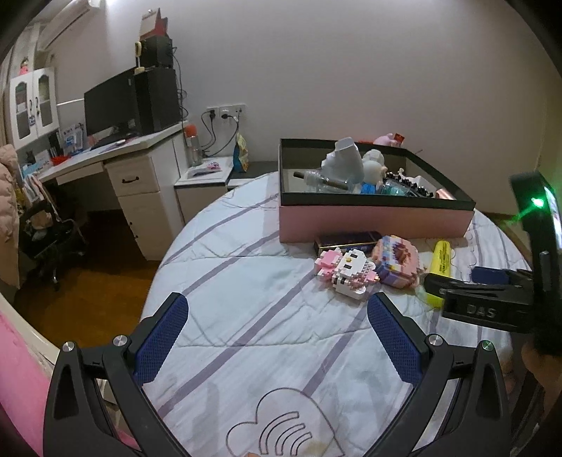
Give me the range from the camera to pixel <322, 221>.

approximately 22.2 cm

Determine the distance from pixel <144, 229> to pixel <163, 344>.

approximately 119.3 cm

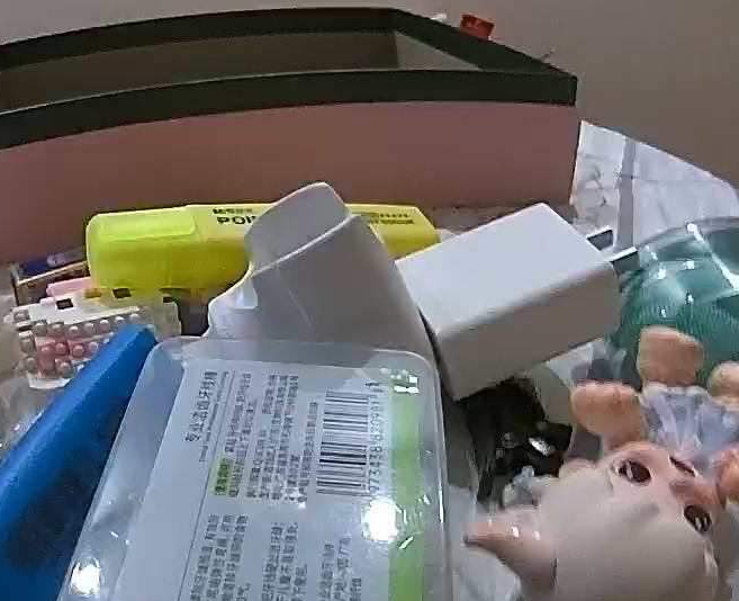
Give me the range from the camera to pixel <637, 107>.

approximately 170.6 cm

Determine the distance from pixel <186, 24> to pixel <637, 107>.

approximately 155.8 cm

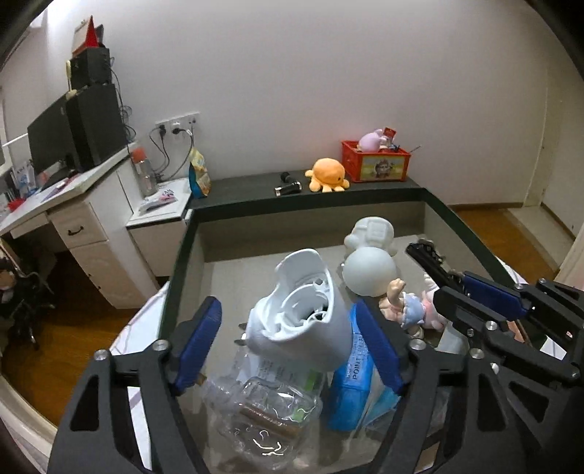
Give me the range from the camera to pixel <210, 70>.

approximately 79.7 cm

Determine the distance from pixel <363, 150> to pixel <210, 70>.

approximately 85.3 cm

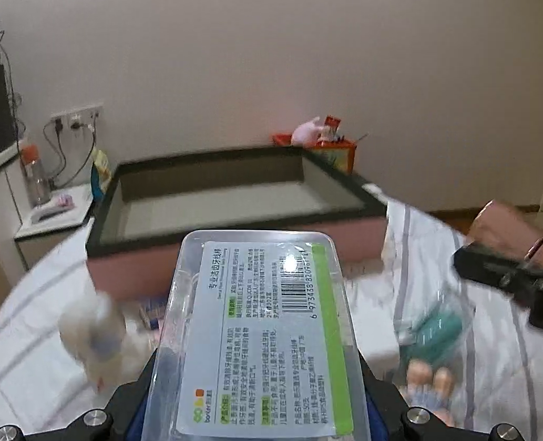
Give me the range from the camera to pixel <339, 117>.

approximately 152.4 cm

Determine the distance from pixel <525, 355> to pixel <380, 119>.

approximately 157.9 cm

